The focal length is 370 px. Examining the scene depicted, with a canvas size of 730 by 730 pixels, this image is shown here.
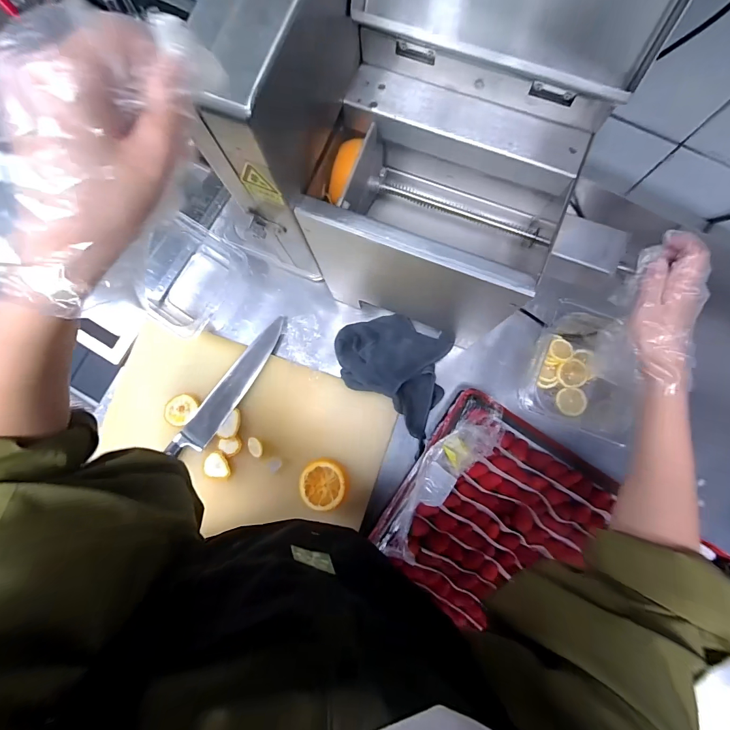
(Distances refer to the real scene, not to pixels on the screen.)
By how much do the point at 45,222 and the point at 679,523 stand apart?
0.48 metres

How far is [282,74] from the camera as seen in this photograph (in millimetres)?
258

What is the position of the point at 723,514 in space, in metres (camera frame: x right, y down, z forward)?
(1.018, 0.424, 1.045)

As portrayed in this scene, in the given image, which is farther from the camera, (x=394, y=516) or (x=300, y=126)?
(x=394, y=516)

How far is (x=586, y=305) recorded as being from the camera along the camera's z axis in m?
0.49

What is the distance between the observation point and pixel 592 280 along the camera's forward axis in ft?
1.54

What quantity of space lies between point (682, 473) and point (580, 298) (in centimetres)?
24.8

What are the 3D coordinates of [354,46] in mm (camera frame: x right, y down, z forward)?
(-9, -298, 344)

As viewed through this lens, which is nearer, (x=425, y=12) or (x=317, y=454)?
(x=425, y=12)

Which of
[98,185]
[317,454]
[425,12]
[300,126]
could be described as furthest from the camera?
[317,454]

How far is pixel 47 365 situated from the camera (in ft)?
0.72

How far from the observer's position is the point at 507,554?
20.54 inches

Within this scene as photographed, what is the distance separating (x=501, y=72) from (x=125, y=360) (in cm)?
67.2

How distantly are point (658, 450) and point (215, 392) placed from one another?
1.910 ft

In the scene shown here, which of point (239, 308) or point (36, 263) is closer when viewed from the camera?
point (36, 263)

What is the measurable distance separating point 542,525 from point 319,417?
366 millimetres

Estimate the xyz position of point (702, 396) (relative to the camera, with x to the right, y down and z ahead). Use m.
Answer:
(1.021, 0.094, 1.113)

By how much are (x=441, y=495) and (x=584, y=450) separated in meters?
0.23

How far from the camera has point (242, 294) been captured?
63.8 cm

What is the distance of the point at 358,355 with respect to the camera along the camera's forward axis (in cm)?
59.2

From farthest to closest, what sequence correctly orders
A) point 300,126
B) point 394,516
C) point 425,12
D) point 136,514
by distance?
1. point 394,516
2. point 425,12
3. point 300,126
4. point 136,514

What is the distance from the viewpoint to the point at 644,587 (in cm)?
31.6

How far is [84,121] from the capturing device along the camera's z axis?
6.17 inches
